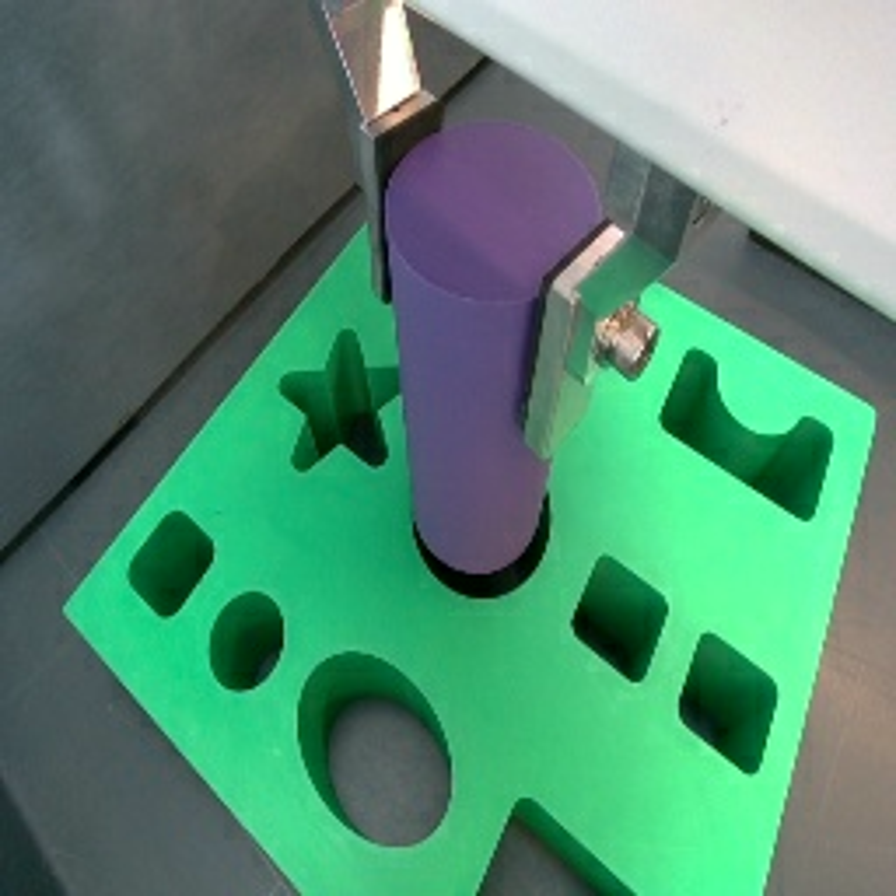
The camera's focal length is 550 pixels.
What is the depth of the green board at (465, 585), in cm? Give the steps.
True size ≈ 24.7 cm
Edges: (141, 510), (816, 668)
Apparent size = sqrt((816 - 141)^2 + (668 - 510)^2) = 693 px
Distance = focal length * true size / apparent size = 550 * 24.7 / 693 = 19.6 cm
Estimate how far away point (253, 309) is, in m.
0.32
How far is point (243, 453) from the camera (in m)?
0.22
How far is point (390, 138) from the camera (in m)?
0.14
